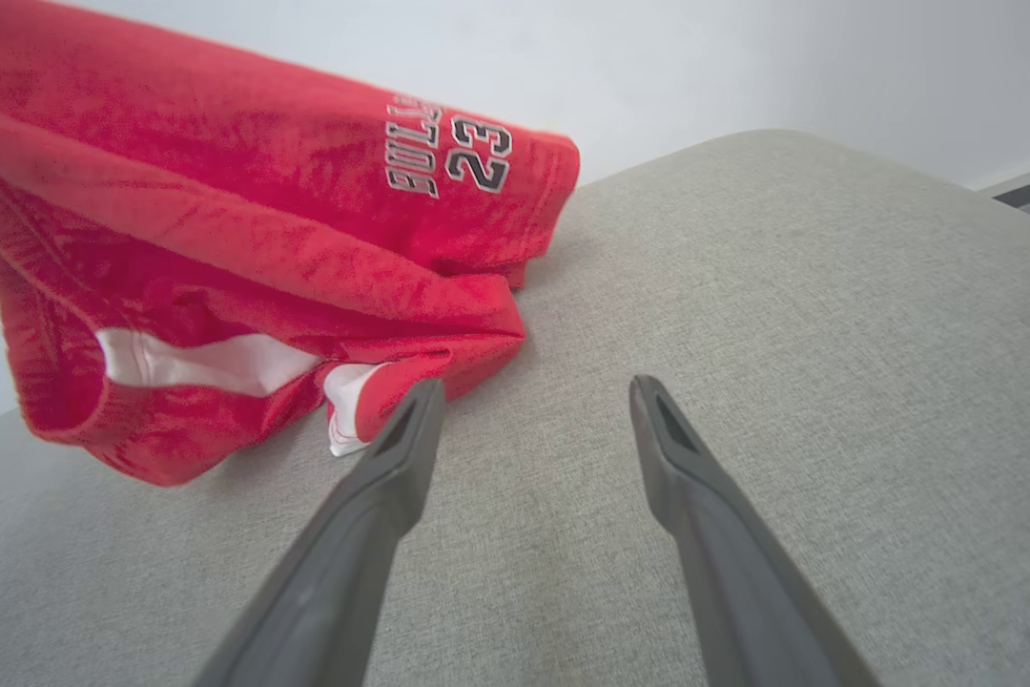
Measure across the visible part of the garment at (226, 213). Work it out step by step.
Actual size: about 19.5 cm
Edges: (154, 484), (268, 58)
Size in pixels = sqrt((268 - 154)^2 + (484 - 58)^2) = 441 px
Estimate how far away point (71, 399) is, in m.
0.179
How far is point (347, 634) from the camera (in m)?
0.063
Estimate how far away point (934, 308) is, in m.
0.209
